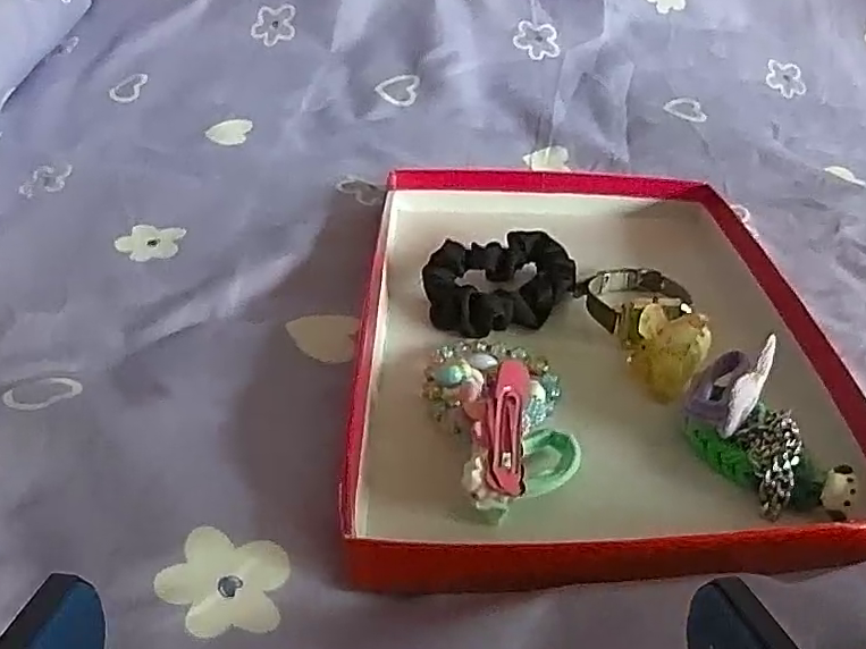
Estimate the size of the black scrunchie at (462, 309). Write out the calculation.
True size ≈ 7.8 cm
Edge pixels: (426, 294), (576, 273)
Size in the image = √((576 - 426)² + (294 - 273)²) = 151 px
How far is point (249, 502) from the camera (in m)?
0.245
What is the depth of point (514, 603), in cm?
20.1
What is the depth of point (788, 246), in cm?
40.2
